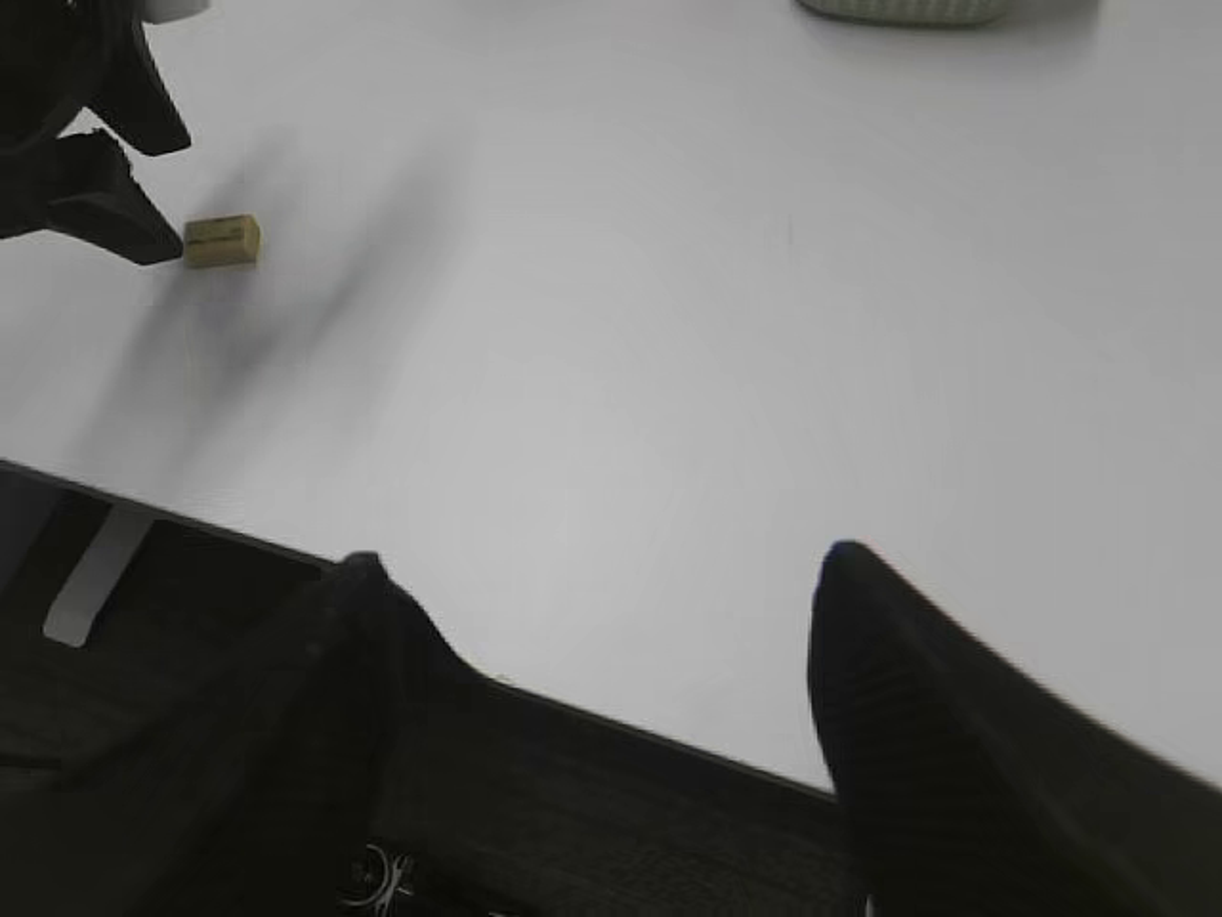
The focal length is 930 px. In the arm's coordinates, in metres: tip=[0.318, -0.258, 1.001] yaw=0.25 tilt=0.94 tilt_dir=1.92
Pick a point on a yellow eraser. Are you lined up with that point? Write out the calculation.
Yellow eraser: pixel (226, 239)
Spot straight below the gripper: (680, 820)
Gap right in the image: about -0.200 m
Gap up in the image: about 0.258 m
Image right, in the arm's axes = (cos(yaw), sin(yaw)) = (cos(0.25), sin(0.25)) = (0.969, 0.247)
Image up, in the arm's axes = (-sin(yaw), cos(yaw)) = (-0.247, 0.969)
Move = gap right * image right + gap up * image up = -0.200 * (0.969, 0.247) + 0.258 * (-0.247, 0.969) = (-0.258, 0.201) m
Goal = tip + move = (0.318, -0.258) + (-0.258, 0.201) = (0.060, -0.057) m
Length of the move = sqrt((-0.258)^2 + 0.201^2) = 0.327 m
Lined up (within 0.02 m)? 0.327 >= 0.02, so no
